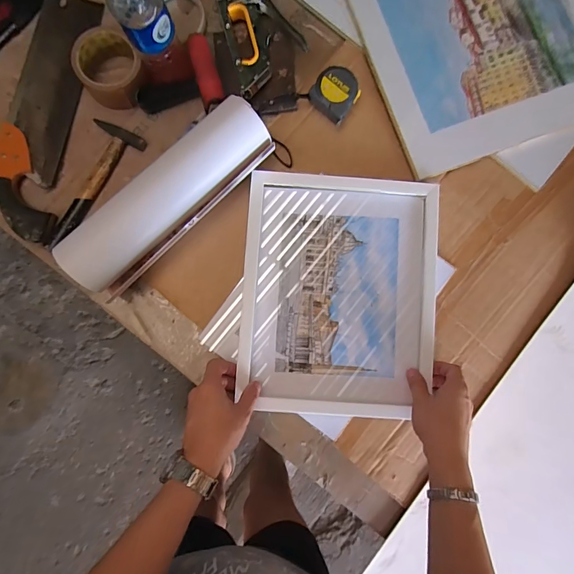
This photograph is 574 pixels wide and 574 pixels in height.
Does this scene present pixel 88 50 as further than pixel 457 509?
Yes

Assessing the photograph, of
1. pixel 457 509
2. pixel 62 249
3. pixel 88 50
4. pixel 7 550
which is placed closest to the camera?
pixel 457 509

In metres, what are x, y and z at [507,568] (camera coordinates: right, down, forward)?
(0.333, 0.425, 0.568)

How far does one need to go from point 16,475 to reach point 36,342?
0.446 metres

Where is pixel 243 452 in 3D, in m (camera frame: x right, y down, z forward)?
(-0.147, 0.555, 1.264)

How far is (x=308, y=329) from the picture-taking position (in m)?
0.529

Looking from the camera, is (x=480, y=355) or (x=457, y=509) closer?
(x=457, y=509)

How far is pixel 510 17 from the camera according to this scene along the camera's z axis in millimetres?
559

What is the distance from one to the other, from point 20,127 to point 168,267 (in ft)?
0.965

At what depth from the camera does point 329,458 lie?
0.533 m

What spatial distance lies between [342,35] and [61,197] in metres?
0.485

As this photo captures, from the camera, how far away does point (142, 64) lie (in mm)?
526

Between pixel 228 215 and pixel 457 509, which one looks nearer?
pixel 457 509

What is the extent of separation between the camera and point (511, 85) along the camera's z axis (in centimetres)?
55.2

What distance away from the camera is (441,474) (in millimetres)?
405

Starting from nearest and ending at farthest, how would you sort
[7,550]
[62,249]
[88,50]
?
[62,249], [88,50], [7,550]

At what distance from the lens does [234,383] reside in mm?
505

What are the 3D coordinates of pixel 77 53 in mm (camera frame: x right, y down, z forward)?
(-289, -322, 519)

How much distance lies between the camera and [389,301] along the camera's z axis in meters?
0.516

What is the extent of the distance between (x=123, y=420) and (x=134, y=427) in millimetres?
43

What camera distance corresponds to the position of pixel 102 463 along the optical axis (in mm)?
1239

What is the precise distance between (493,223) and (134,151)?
54.1 cm

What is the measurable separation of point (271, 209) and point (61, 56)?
38.6cm
